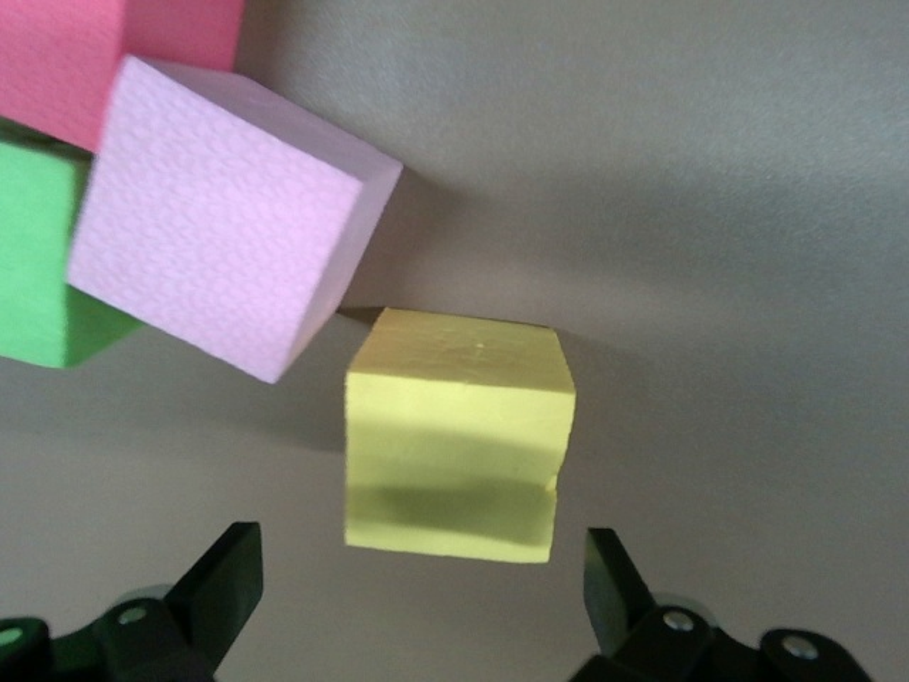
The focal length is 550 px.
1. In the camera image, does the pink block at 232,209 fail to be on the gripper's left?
no
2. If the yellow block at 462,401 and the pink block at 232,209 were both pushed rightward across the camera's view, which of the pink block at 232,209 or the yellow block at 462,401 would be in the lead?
the yellow block
